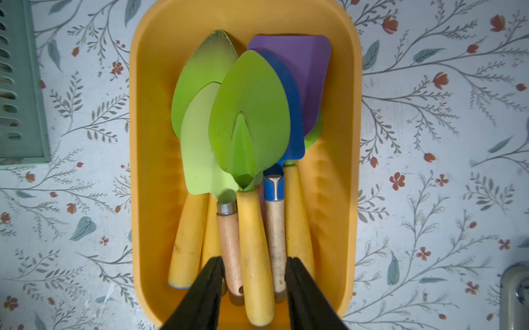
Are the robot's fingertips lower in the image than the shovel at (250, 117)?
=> yes
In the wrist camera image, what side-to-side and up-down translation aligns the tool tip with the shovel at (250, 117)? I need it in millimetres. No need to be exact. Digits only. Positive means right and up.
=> (-5, +55)
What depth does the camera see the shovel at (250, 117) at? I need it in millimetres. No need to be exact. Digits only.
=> 134
